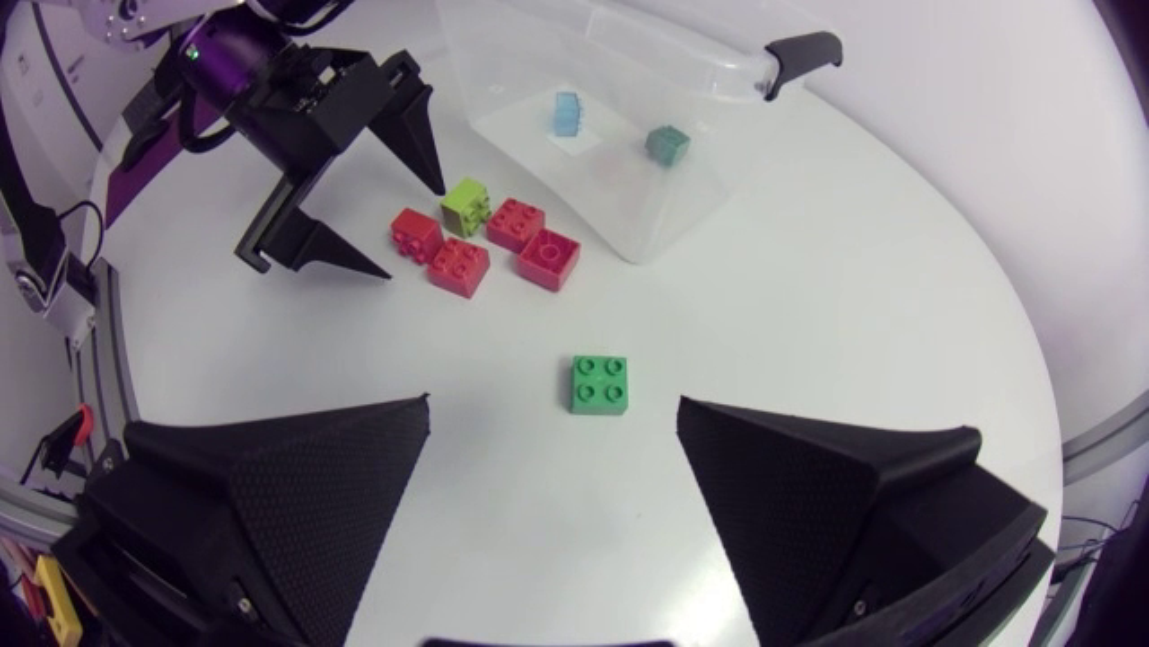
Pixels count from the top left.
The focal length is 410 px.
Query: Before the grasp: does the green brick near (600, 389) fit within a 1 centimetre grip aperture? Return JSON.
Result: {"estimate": false}
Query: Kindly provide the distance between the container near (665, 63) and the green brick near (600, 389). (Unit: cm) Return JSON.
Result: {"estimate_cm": 17.1}
